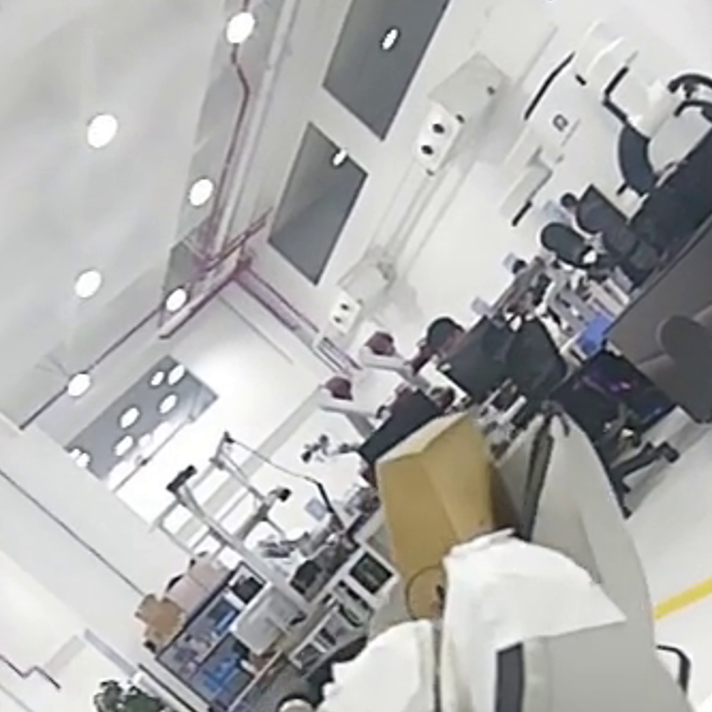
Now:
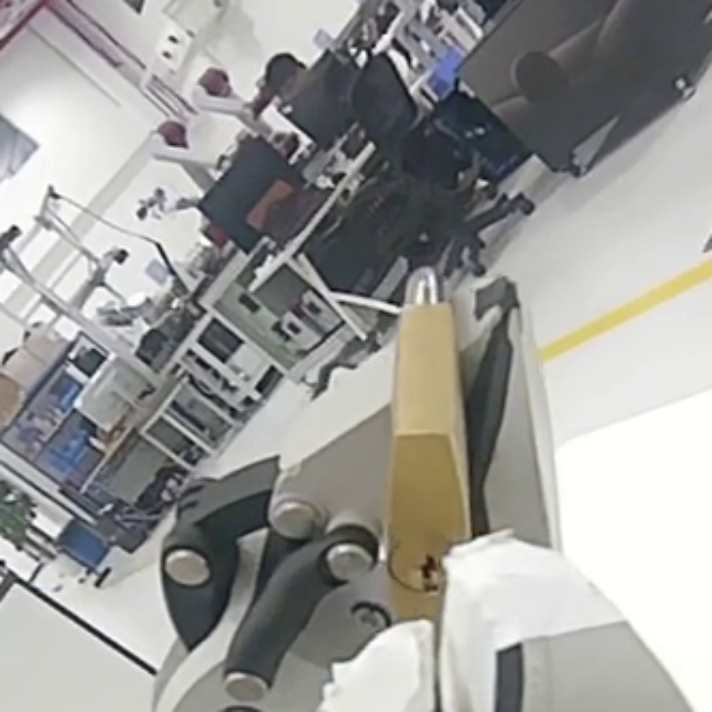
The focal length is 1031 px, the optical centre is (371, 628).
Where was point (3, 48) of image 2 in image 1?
[194, 314]
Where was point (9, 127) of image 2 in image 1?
[194, 381]
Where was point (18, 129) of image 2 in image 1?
[201, 382]
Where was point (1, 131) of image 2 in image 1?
[186, 384]
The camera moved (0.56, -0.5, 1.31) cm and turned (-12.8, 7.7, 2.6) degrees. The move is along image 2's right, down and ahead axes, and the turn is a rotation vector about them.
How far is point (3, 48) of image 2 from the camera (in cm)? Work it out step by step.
In image 1: (194, 314)
Lens distortion: too large to triangulate
Estimated depth: about 584.7 cm
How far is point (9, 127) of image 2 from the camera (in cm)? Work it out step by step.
In image 1: (194, 381)
Lens distortion: too large to triangulate
Estimated depth: about 587.1 cm
